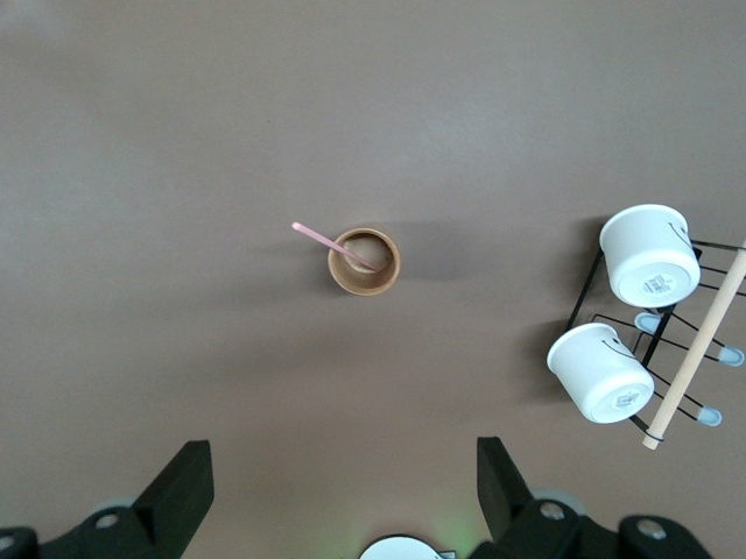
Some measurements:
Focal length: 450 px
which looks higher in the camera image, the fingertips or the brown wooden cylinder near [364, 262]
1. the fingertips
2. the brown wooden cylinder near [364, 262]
2
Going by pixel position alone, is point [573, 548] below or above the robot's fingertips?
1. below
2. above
1
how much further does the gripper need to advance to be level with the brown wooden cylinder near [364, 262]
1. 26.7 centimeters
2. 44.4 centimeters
2
